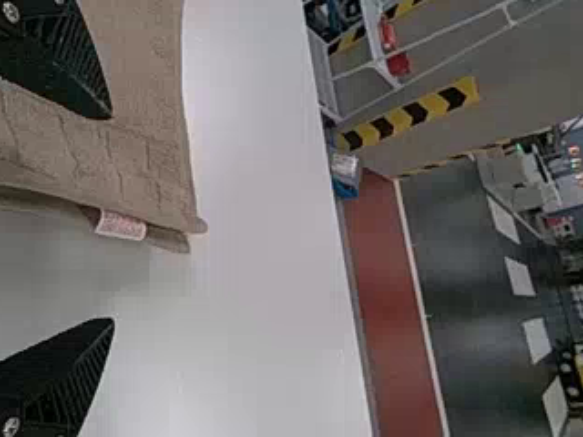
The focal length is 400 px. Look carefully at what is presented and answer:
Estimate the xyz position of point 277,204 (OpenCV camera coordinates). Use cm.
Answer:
(-1.4, -1.3, 38.7)

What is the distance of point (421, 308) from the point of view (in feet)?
9.47

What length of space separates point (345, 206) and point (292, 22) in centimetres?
185.7

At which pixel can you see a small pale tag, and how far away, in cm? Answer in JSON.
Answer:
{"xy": [121, 224], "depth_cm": 23.3}

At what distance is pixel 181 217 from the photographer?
26.6cm

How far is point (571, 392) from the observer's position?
23.250ft

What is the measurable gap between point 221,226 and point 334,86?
2256mm

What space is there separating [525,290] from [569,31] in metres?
6.15

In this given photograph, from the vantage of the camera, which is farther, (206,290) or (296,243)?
(296,243)

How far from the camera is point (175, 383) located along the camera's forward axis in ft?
0.82

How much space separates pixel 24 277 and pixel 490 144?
2.77 metres

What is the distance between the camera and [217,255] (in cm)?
30.8

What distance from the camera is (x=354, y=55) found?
238.3 cm

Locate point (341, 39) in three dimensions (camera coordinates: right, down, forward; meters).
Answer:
(0.305, -1.112, 2.455)

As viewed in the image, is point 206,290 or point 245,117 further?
point 245,117

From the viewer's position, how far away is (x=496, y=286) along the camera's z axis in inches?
202.43

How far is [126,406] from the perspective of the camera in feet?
0.73
